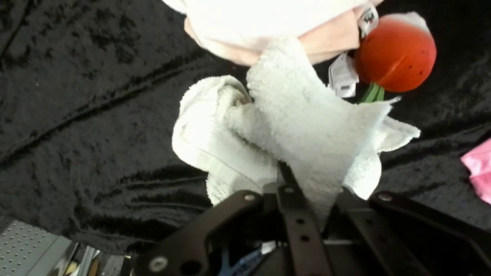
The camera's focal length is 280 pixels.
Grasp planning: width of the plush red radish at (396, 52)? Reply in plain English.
Roughly 73 millimeters.
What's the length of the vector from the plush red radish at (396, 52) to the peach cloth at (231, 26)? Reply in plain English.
161 millimeters
